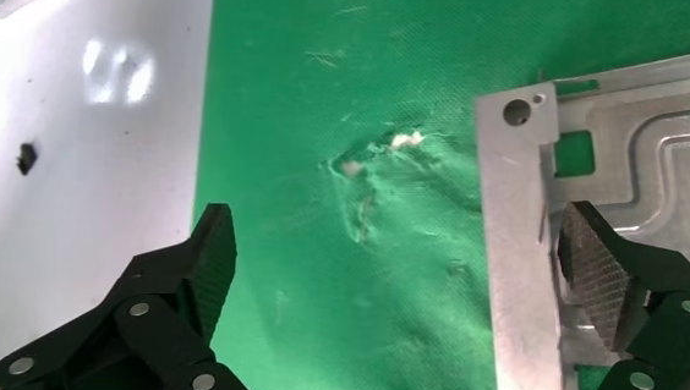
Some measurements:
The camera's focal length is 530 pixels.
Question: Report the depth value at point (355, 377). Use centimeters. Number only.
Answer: 19.4

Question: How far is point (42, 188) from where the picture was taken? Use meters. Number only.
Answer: 0.416

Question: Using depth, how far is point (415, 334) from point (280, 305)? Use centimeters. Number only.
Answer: 5.8

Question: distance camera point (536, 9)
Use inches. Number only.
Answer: 6.9

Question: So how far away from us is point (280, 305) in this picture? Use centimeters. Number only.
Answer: 21.3

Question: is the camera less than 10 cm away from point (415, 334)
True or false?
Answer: false

